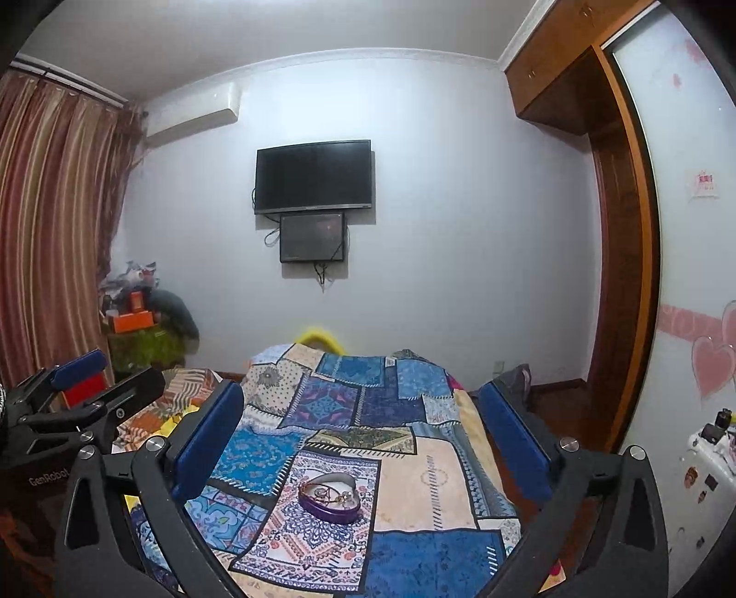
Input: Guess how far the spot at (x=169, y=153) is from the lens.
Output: 165.6cm
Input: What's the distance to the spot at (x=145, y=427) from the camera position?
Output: 73.1cm
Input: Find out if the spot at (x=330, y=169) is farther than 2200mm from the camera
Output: Nope
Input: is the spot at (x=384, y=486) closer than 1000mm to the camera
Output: Yep
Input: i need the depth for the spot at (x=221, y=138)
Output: 162.4cm
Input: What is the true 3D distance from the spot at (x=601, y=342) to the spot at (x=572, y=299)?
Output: 41.4cm
